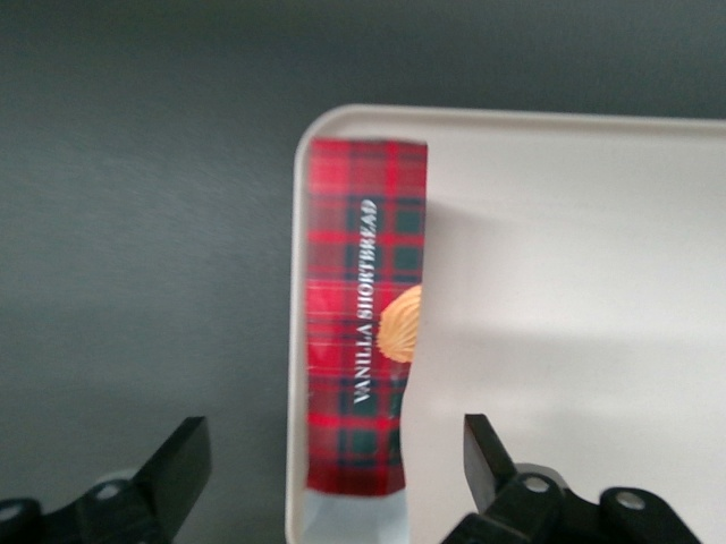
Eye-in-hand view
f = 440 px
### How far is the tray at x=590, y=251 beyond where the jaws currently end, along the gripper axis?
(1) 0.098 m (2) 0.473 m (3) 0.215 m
1

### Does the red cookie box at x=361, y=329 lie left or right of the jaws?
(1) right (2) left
1

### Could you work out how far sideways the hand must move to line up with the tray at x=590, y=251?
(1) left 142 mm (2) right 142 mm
2

